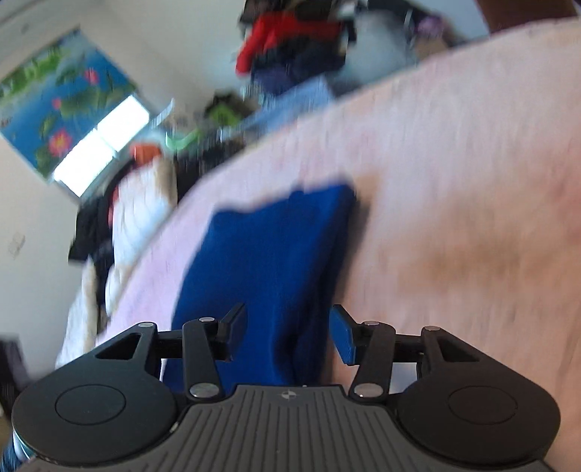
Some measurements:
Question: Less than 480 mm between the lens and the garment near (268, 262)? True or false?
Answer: true

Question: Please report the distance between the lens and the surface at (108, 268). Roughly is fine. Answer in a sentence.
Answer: The surface at (108, 268) has a depth from the camera of 923 mm.

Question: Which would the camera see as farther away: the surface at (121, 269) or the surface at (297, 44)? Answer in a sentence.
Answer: Ranking the surface at (121, 269) and the surface at (297, 44) by depth, the farther comes out as the surface at (297, 44).

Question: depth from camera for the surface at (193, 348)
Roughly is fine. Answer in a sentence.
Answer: The surface at (193, 348) sits 74 mm from the camera.

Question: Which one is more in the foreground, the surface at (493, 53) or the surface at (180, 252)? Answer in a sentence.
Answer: Of the surface at (493, 53) and the surface at (180, 252), the one in front from the camera's view is the surface at (493, 53).

